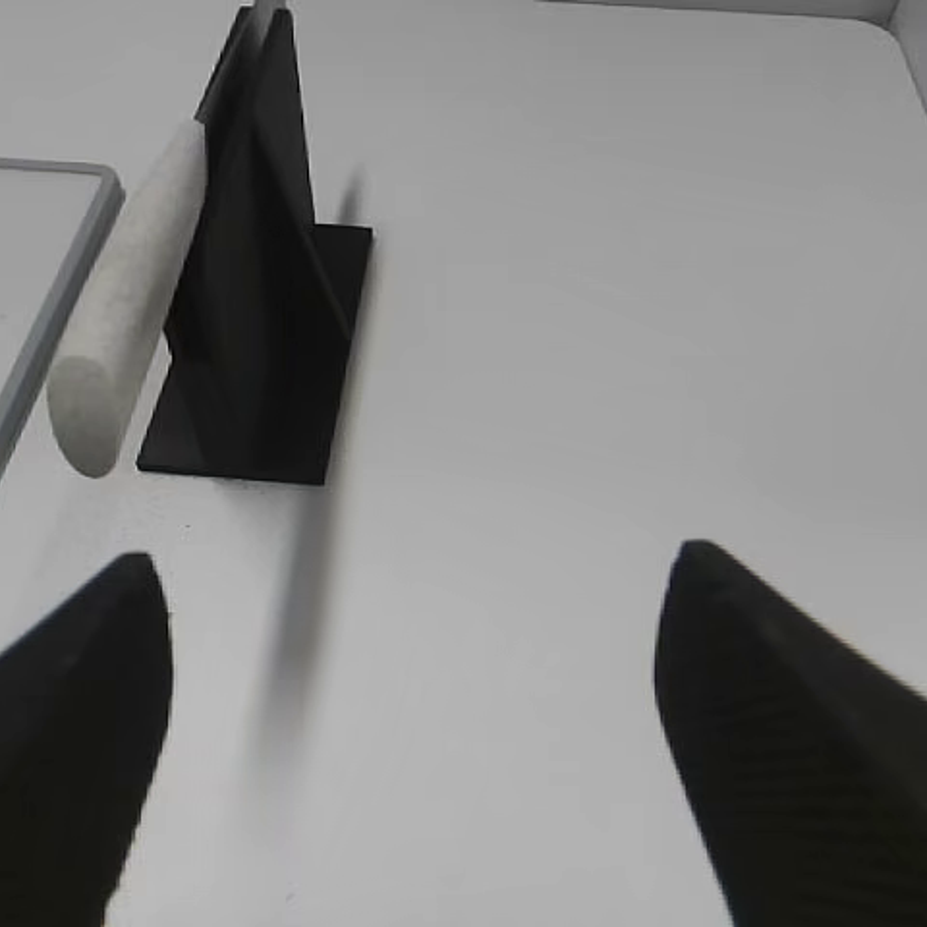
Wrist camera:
In gripper-forward terms, how far away is the stand at (263, 290) from the tips? Answer in a sentence.
=> Measured along the approach axis, the fingertips are short of the stand at (263, 290) by 0.267 m.
The stand at (263, 290) sits on which side of the fingers, left or right? Answer in a sentence.
=> To line up with the stand at (263, 290), the gripper must shift left.
